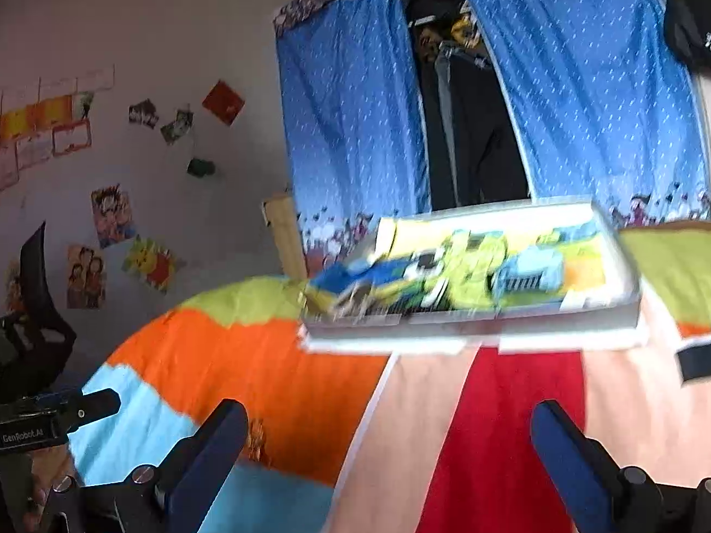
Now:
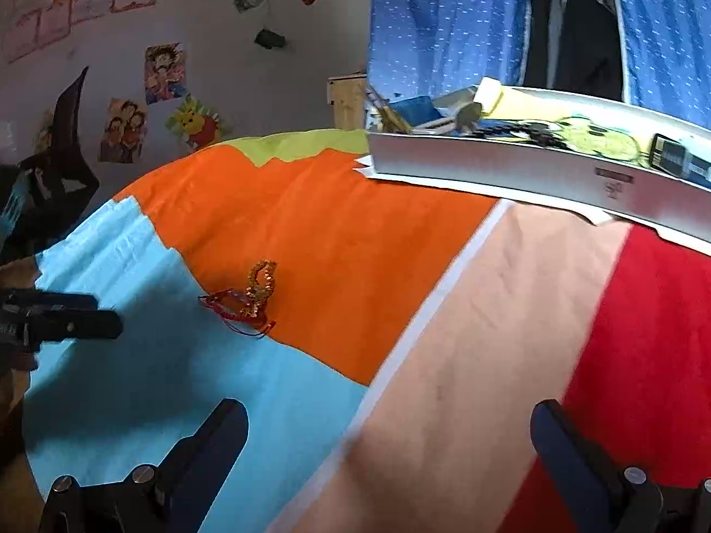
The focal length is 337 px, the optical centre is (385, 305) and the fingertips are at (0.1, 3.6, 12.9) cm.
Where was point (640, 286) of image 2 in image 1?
[481, 397]
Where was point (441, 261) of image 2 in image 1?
[359, 410]
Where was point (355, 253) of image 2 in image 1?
[309, 411]
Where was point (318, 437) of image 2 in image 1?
[310, 522]
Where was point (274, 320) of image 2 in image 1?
[272, 457]
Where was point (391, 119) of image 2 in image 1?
[314, 300]
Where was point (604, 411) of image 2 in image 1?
[459, 484]
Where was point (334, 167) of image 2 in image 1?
[283, 338]
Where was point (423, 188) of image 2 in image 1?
[342, 357]
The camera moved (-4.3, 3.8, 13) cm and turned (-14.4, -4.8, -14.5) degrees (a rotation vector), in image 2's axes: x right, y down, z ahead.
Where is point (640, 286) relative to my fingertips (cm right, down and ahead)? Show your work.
In image 1: (481, 397)
Lens distortion: too large to triangulate
Depth by eye ≈ 13.6 cm
Right of the camera ≈ 13.1 cm
Down from the camera ≈ -1.0 cm
Offset = (right, down, depth) - fingertips = (13.1, -1.0, 13.6) - (0.1, 3.6, 12.9) = (13.0, -4.6, 0.7) cm
Would closing now pinch that exact spot? no
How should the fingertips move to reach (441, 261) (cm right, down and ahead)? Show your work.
In image 1: (359, 410)
Lens distortion: small
With the camera's turn undone = (359, 410) rotated by (14.4, 4.8, 14.5) degrees = (374, 317)
Shift in x = 374 - 441 = -67 px
Pixels from centre = 374 - 385 = -11 px
Depth = (focal length * move right - pixels from centre * move ahead) / shift = (337 * (-4.3) - (-11) * 13) / (-67) = (-1449.1 - (-143)) / (-67) = -1306.1 / (-67) = 19.5 cm
Right of the camera = (x - centre x) * depth / focal length = (441 - 385) * 19.5 / 337 = 3.2 cm
Down from the camera = (y - centre y) * depth / focal length = (261 - 305) * 19.5 / 337 = -2.5 cm
Offset = (right, down, depth) - fingertips = (3.2, -2.5, 19.5) - (0.1, 3.6, 12.9) = (3.1, -6.1, 6.6) cm
Would closing now pinch that exact spot? no
